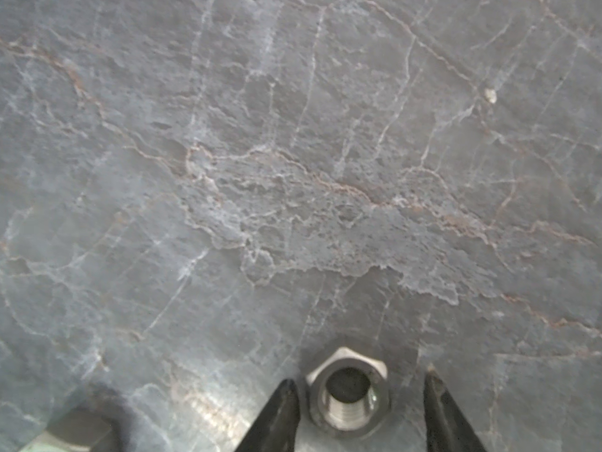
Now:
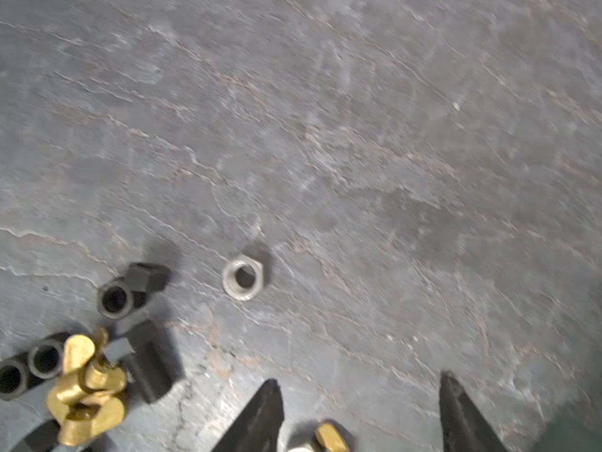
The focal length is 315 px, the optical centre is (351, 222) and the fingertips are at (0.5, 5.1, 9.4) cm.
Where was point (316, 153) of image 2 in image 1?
[208, 202]
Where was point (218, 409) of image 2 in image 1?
out of view
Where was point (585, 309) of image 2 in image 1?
out of view
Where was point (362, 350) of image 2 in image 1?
out of view
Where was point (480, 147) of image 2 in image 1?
[538, 178]
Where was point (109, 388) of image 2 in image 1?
out of view
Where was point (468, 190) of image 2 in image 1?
[513, 267]
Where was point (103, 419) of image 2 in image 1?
out of view
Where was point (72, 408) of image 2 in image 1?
out of view
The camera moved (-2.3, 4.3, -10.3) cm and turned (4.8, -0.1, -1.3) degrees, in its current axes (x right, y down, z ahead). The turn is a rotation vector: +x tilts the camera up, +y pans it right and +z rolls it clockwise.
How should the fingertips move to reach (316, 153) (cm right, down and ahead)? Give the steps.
Match in image 1: (208, 202)
Lens distortion: small
With the camera's turn undone = (208, 202) rotated by (-4.8, 0.1, 1.3) degrees = (209, 225)
Disparity in x = 209 - 316 = -107 px
Pixels from centre = 209 - 351 = -142 px
Depth = (focal length · move right - pixels from centre · move ahead) / disparity = (315 · (-2.3) - (-142) · (-10.3)) / (-107) = (-724.5 - 1462.6) / (-107) = -2187.1 / (-107) = 20.4 cm
Right of the camera ≈ -2.3 cm
Down from the camera ≈ -4.1 cm
Offset = (right, down, depth) - fingertips = (-2.3, -4.1, 20.4) - (0.5, 5.1, 9.4) = (-2.8, -9.2, 11.0) cm
If I closed now, would that point be between the fingertips? no
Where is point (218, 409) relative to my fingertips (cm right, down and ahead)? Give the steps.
Match in image 1: out of view, so can't triangulate
Depth by eye ≈ 19.0 cm
Right of the camera ≈ -8.1 cm
Down from the camera ≈ 10.6 cm
Offset = (right, down, depth) - fingertips = (-8.1, 10.6, 19.0) - (0.5, 5.1, 9.4) = (-8.6, 5.5, 9.6) cm
If I closed now, would that point be between the fingertips? no
